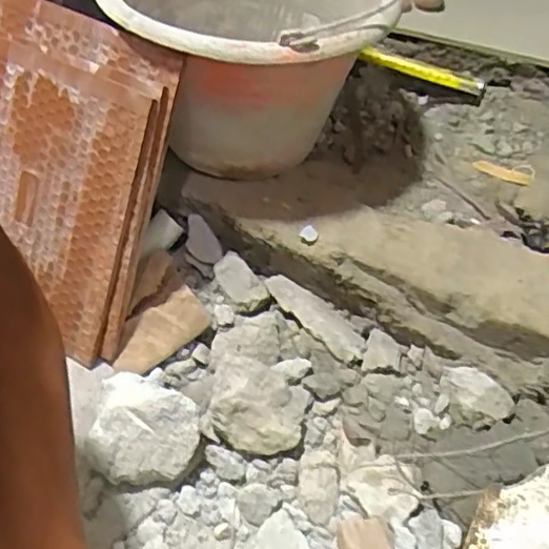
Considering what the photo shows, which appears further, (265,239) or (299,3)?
(299,3)

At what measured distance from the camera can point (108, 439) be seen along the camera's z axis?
1.697 ft

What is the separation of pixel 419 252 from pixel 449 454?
0.544 ft

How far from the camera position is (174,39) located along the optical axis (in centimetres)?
48.3

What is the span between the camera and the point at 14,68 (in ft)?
1.753

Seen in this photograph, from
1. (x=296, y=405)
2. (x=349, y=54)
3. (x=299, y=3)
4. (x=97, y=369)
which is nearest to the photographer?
(x=349, y=54)

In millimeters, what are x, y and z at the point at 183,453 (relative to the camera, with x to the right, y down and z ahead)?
(-73, 143, 521)

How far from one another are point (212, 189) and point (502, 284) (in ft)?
0.896

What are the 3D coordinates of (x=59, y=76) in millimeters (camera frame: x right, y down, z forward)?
(-176, -162, 521)

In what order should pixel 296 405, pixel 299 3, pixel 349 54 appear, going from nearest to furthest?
1. pixel 349 54
2. pixel 296 405
3. pixel 299 3

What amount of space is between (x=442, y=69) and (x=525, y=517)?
0.474 m

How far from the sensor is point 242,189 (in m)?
0.628

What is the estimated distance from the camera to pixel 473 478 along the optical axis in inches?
19.98

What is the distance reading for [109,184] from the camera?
0.530 m

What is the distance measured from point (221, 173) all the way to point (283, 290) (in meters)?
0.129

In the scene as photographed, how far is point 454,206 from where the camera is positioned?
63.0 cm

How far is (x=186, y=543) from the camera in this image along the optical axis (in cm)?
51.5

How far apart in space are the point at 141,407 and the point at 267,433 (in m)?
0.104

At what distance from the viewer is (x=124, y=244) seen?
0.547 meters

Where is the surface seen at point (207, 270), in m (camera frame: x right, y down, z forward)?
(-0.066, -0.004, 0.643)

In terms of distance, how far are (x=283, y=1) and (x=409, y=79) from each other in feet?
0.536

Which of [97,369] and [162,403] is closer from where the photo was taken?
[162,403]

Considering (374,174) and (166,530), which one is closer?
(166,530)
